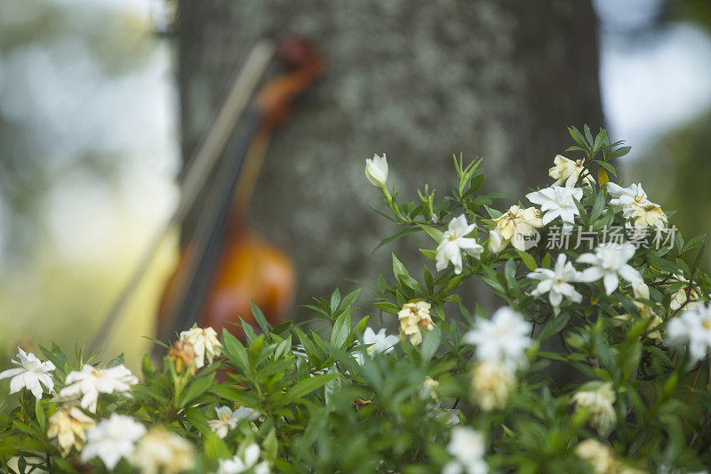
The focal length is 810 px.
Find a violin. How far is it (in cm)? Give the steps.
Location: (228, 236)
Opposite edges: (204, 326), (298, 38)
Span in the image = sqrt((298 - 204)^2 + (326 - 38)^2) = 303 px
Real span: about 39.7 cm
Distance from the camera = focal length * real span / span in the image = 810 * 39.7 / 303 = 106.1 cm
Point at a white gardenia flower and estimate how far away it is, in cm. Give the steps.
Location: (96, 384)
Opposite edges: (59, 392), (133, 375)
Span in the image = sqrt((133 - 59)^2 + (392 - 375)^2) = 76 px
Real span: about 5.0 cm
Distance from the camera = focal length * real span / span in the image = 810 * 5.0 / 76 = 53.3 cm
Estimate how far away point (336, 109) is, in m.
1.102
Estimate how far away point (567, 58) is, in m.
1.092
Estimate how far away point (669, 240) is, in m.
0.580
